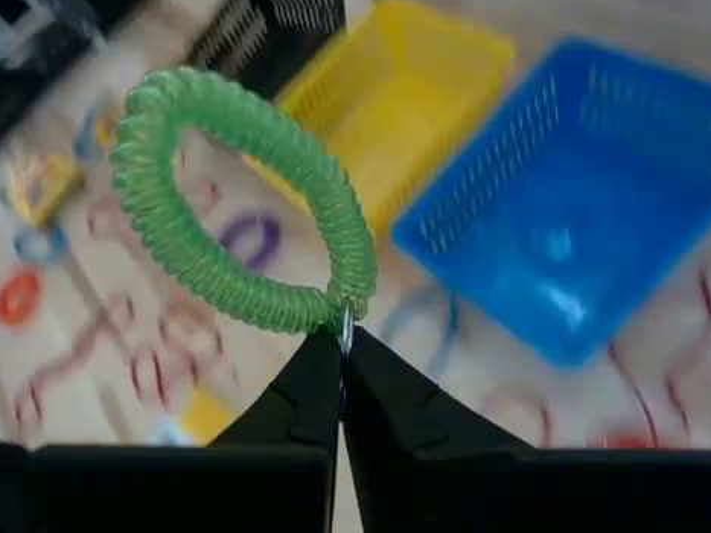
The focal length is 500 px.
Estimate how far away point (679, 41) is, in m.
0.305
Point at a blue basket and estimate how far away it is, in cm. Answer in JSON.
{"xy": [620, 150], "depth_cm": 29.0}
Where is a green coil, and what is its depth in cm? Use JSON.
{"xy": [184, 98], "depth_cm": 9.6}
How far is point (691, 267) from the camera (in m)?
0.258
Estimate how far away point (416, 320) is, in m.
0.309
